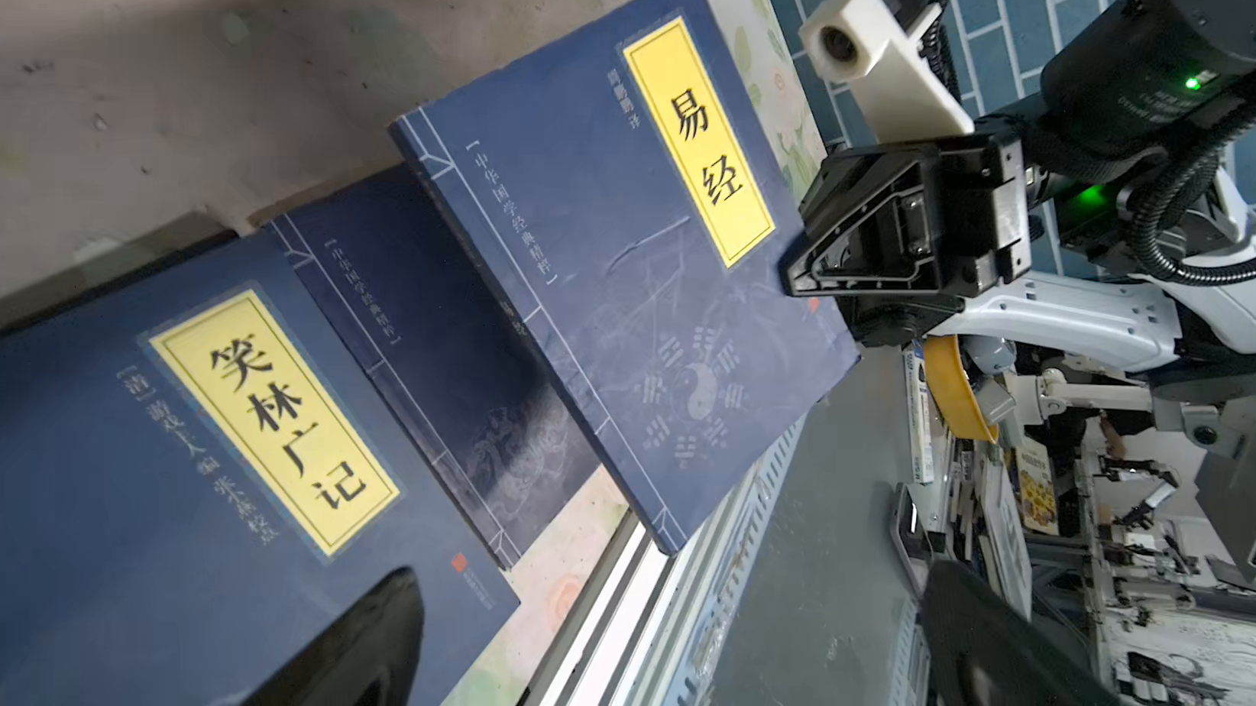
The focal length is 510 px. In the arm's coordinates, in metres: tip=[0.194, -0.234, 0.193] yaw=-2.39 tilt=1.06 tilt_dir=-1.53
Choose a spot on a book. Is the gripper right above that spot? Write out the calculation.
Book: pixel (596, 166)
Spot straight below the gripper: (342, 511)
Error right in the picture ~ 0.032 m
Error up in the picture ~ 0.112 m
Picture right, in the arm's axes = (cos(yaw), sin(yaw)) = (cos(-2.39), sin(-2.39)) = (-0.731, -0.683)
Picture up, in the arm's axes = (-sin(yaw), cos(yaw)) = (0.683, -0.731)
Move = error right * picture right + error up * picture up = 0.032 * (-0.731, -0.683) + 0.112 * (0.683, -0.731) = (0.053, -0.104) m
New position = tip + move = (0.194, -0.234) + (0.053, -0.104) = (0.247, -0.338) m
Length of the move = sqrt(0.053**2 + (-0.104)**2) = 0.117 m
Lined up (within 0.02 m)? 0.117 >= 0.02, so no
